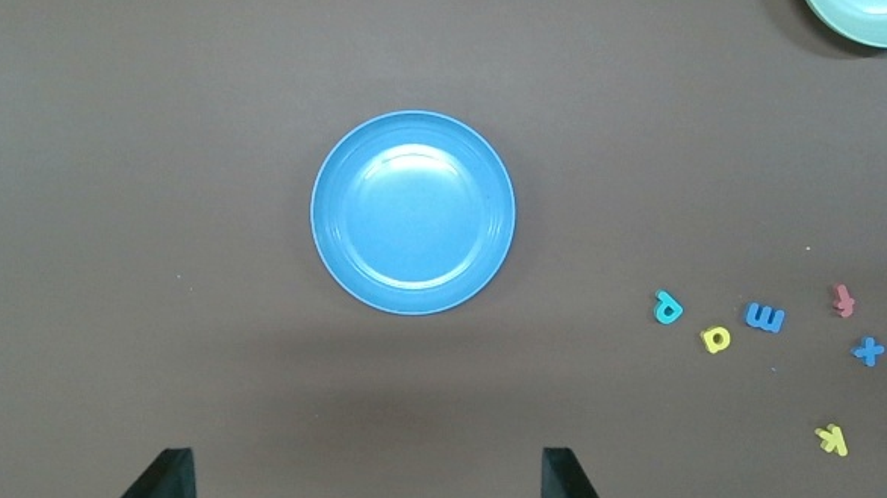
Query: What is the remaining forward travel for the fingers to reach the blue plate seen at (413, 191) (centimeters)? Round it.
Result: 43cm
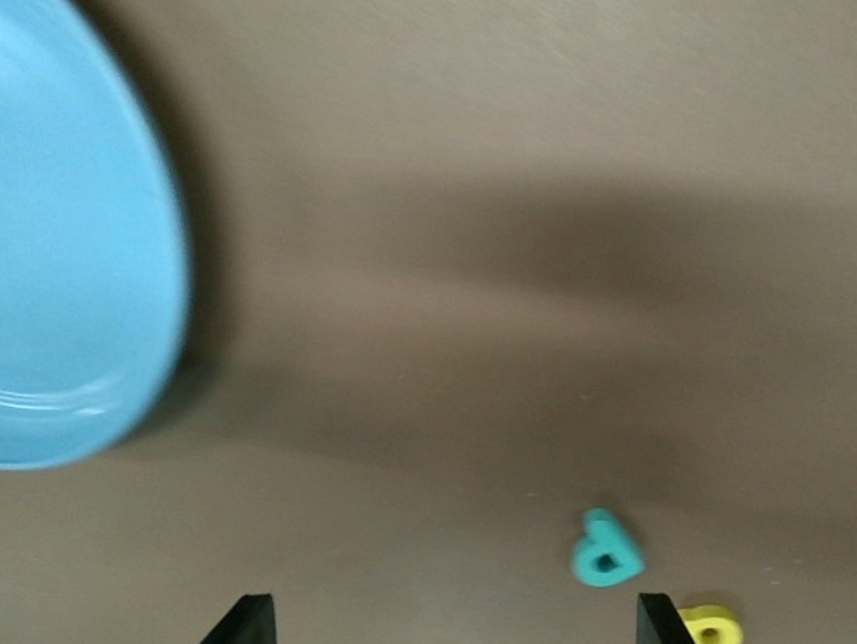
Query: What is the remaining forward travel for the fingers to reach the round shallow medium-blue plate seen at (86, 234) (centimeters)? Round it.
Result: 6cm
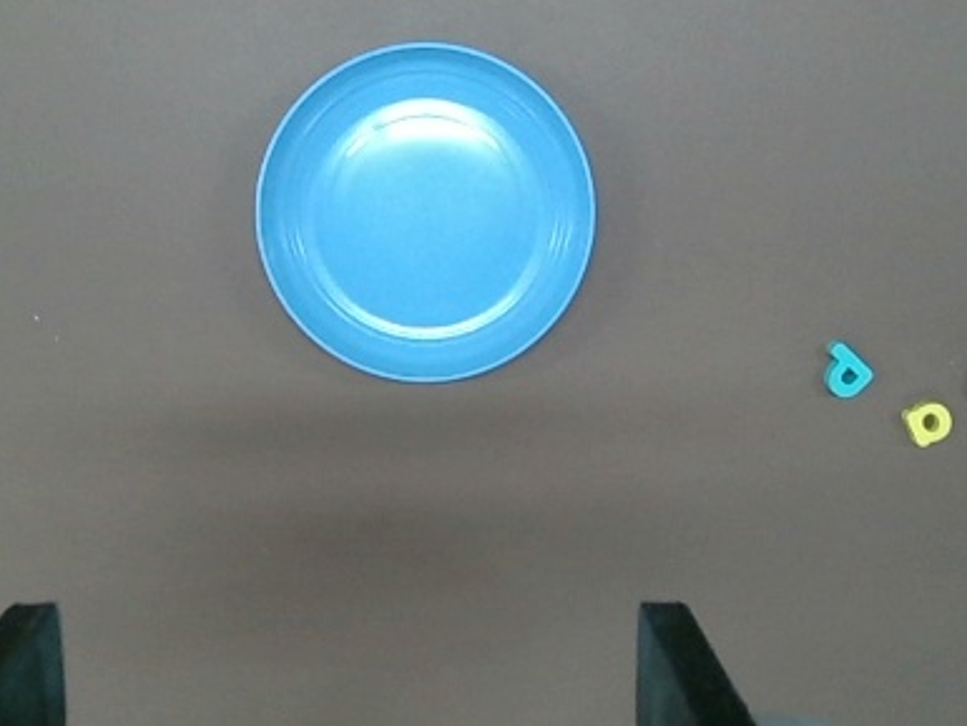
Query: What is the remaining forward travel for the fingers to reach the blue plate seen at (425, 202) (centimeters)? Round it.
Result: 43cm
